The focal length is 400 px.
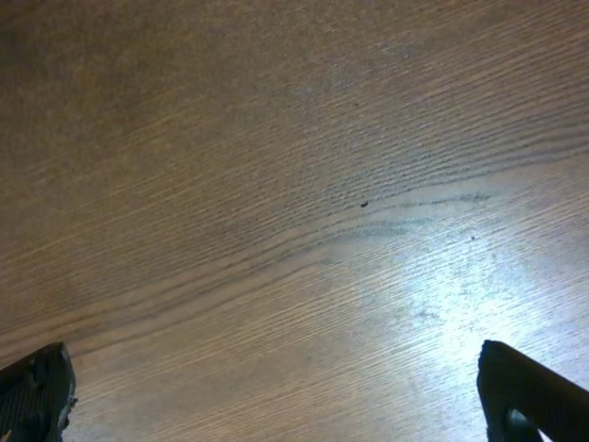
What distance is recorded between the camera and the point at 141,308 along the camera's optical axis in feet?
0.709

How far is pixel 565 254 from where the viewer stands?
0.247 meters

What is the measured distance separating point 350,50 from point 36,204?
17.4cm

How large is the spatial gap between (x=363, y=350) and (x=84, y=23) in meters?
0.229

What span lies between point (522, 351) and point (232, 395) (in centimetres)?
18.6

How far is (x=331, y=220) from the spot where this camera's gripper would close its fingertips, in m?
0.131

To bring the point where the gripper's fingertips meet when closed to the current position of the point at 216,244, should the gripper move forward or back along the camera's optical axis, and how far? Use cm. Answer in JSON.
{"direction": "forward", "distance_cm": 11.8}

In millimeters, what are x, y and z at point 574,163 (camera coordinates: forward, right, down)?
(231, 155, -32)

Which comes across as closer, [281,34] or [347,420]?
[281,34]

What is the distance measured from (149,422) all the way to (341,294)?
0.143 meters

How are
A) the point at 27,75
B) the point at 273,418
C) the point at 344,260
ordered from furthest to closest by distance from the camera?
the point at 273,418 > the point at 344,260 > the point at 27,75

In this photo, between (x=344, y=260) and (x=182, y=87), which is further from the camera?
(x=344, y=260)

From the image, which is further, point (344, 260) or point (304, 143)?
point (344, 260)

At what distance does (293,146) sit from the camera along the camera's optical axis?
8.02 inches

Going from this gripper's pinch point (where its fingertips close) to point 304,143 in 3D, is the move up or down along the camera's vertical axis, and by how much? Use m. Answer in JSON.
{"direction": "up", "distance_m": 0.074}

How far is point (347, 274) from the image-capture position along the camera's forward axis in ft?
0.752

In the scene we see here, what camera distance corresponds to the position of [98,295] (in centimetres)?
21.0

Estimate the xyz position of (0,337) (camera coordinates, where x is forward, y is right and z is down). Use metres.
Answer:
(0.208, -0.163, 0.065)

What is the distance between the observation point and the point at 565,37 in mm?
210

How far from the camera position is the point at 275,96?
0.641 feet

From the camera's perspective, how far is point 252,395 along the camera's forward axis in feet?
0.798

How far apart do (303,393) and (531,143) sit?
19.5cm

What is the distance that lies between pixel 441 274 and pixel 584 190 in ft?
0.304

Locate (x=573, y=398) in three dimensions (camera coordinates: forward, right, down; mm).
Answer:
(71, 47, 30)

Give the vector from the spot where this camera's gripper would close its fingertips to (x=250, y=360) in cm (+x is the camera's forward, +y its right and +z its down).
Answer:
(14.1, -1.9, 4.8)

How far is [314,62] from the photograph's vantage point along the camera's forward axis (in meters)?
0.194

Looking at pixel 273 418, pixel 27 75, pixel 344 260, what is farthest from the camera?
pixel 273 418
